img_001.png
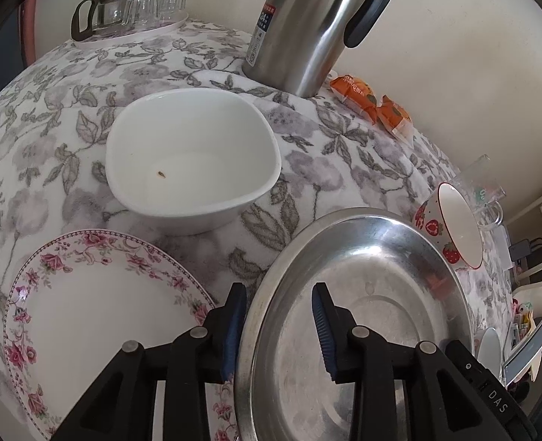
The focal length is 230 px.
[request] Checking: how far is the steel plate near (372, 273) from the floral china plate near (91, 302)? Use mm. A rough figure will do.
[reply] Roughly 213 millimetres.
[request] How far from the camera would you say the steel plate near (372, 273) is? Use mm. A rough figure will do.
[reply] Roughly 169 millimetres.
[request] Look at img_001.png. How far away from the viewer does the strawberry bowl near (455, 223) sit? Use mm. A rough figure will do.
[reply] Roughly 247 millimetres.
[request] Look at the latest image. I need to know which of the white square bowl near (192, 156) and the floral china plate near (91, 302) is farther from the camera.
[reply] The white square bowl.
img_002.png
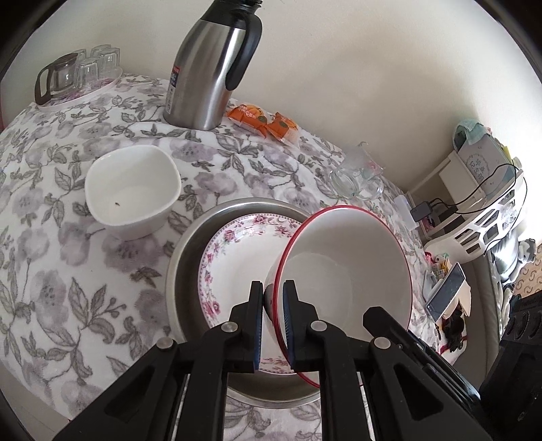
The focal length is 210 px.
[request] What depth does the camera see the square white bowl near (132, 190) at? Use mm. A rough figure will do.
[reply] Roughly 235 millimetres.
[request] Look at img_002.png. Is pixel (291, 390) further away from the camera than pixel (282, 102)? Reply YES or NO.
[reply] NO.
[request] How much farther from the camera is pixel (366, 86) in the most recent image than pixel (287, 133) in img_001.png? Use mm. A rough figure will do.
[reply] 174 millimetres.
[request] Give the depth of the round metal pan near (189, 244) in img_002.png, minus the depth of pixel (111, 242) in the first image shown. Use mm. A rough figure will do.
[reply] 65 millimetres.
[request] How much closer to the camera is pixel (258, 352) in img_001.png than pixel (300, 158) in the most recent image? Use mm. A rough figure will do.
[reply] 325 millimetres.
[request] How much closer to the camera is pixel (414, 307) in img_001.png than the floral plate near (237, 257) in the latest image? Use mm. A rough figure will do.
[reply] 63 millimetres.
